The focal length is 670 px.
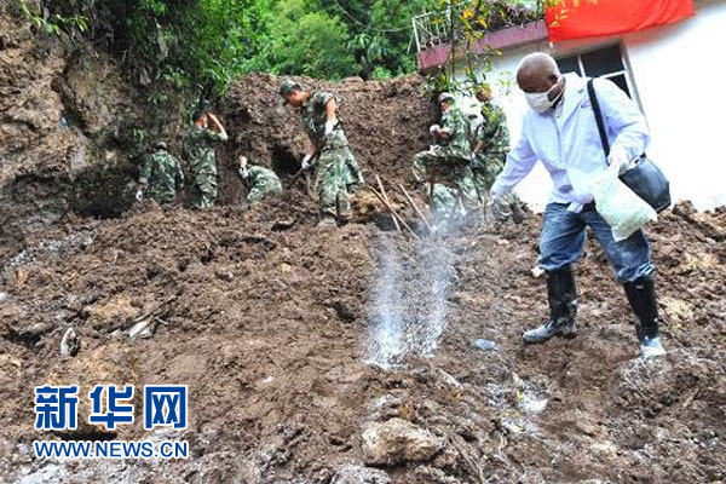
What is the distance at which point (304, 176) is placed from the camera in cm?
909

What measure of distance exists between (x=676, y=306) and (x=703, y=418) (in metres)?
1.46

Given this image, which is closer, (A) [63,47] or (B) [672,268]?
(B) [672,268]

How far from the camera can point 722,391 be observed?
3.23 metres

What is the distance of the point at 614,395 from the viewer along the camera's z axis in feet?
11.2

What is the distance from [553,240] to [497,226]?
3539 millimetres

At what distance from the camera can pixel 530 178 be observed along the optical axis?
9.72 meters

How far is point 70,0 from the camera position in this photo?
22.4ft

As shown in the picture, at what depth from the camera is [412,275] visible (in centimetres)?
548

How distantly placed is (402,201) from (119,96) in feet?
11.6

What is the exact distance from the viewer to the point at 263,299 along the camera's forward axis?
15.0 ft

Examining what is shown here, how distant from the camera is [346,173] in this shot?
6930mm

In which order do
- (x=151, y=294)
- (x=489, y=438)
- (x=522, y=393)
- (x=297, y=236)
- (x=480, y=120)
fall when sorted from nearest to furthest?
(x=489, y=438)
(x=522, y=393)
(x=151, y=294)
(x=297, y=236)
(x=480, y=120)

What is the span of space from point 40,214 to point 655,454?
18.6 feet

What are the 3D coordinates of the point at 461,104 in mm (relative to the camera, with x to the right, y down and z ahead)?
(1325, -1846, 8984)

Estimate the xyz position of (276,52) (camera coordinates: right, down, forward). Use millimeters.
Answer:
(-1970, -4311, 15219)

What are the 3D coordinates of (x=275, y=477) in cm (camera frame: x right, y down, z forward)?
(-36, 97, 276)

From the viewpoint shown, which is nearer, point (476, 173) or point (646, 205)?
point (646, 205)

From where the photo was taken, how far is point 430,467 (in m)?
2.63

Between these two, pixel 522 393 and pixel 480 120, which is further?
pixel 480 120

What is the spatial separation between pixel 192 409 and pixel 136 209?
4.26 meters

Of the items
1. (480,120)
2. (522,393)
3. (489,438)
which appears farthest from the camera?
(480,120)

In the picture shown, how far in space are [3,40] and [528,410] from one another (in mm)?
5582
